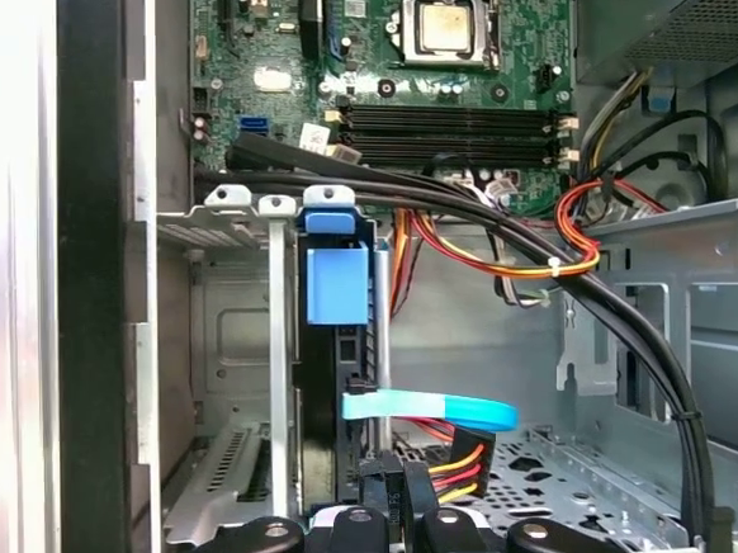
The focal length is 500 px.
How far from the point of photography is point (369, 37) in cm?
32.1

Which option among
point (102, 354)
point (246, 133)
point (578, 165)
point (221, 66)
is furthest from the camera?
point (578, 165)

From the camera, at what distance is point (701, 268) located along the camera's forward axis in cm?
22.6

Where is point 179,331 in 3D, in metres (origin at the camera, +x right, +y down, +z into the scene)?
(-0.108, 0.032, 0.284)

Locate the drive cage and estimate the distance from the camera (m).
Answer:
(231, 357), 0.318 m

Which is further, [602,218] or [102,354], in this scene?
[602,218]

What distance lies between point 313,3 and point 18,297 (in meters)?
0.250

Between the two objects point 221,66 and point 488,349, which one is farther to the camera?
point 488,349

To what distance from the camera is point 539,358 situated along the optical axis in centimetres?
34.8

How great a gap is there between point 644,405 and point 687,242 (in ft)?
0.472

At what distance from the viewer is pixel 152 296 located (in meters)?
0.157

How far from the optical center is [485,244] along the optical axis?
1.119ft

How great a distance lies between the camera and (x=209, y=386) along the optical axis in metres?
0.316

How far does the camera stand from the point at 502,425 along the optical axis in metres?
0.180

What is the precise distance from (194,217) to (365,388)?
0.086 m

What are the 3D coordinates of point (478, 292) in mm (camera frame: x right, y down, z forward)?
(75, 11, 344)

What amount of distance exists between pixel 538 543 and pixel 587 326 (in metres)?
0.210

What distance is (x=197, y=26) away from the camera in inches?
12.09
